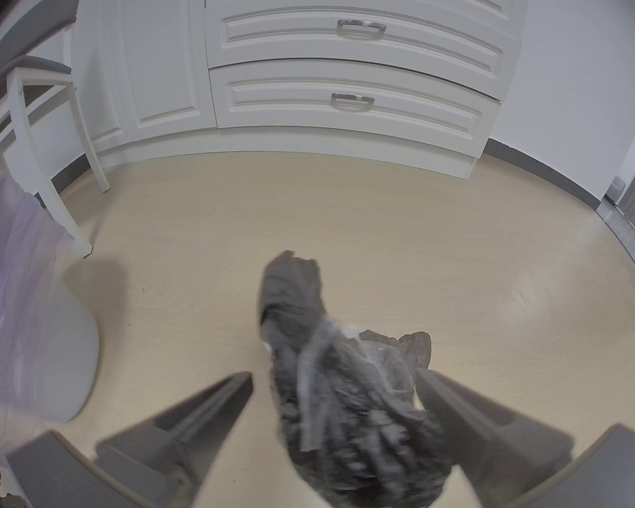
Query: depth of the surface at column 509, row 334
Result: Approximately 20.6 centimeters
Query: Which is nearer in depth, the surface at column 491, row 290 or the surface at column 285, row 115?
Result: The surface at column 491, row 290
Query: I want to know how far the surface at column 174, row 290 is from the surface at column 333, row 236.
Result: Approximately 25.4 centimeters
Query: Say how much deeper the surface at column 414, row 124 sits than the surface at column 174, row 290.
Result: Approximately 21.8 centimeters
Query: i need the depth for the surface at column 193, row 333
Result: Approximately 21.4 centimeters
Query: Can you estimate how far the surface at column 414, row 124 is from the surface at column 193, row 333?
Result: Approximately 65.4 centimeters
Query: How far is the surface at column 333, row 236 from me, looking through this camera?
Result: Approximately 33.4 centimeters
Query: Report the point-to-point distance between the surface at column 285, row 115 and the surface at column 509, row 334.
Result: Approximately 69.1 centimeters
